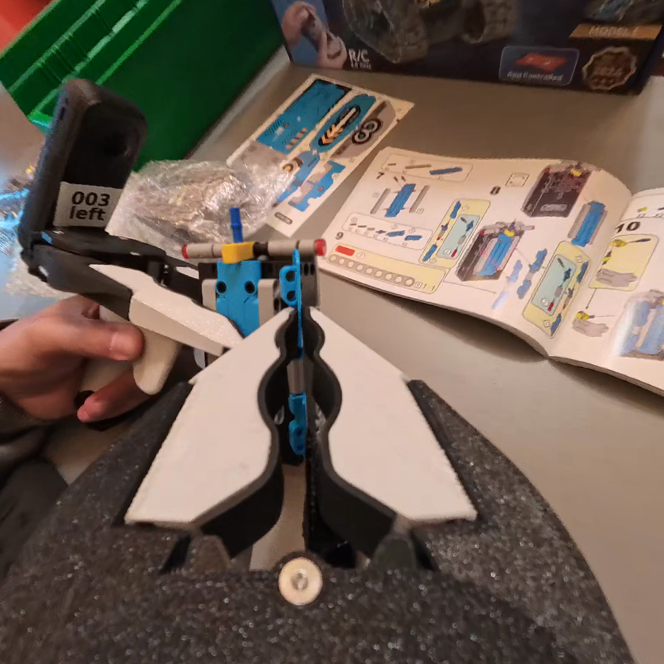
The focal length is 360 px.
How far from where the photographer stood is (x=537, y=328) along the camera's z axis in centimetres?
22.0

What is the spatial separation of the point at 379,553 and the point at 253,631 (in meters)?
0.022

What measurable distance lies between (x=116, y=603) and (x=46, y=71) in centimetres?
57.8

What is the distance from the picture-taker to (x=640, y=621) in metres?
0.169

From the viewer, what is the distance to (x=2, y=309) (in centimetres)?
36.3

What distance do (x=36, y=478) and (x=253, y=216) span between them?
261 mm

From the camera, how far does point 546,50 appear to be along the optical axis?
0.291 m

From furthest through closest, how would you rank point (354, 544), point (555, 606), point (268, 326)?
point (268, 326) → point (354, 544) → point (555, 606)

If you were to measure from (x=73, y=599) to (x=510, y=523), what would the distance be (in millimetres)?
70

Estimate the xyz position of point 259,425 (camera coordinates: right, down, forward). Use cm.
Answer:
(-1.7, 2.1, 8.0)

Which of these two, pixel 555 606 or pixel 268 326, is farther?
pixel 268 326

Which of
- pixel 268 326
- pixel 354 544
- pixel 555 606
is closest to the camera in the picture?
pixel 555 606

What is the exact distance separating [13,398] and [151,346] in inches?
5.01

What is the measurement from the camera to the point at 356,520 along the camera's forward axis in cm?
6.8

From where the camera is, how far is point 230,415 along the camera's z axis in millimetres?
82

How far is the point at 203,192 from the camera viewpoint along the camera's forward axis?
29.4 cm

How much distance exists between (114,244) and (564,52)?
0.343m

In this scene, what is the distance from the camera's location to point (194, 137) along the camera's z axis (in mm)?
395

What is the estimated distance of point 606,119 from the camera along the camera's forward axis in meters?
0.289

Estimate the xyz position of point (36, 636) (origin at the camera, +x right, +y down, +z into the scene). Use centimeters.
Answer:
(-4.0, 4.1, 4.4)

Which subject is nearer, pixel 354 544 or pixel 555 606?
pixel 555 606

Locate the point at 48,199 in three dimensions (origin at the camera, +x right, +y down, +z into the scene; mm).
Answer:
(-167, -77, 205)
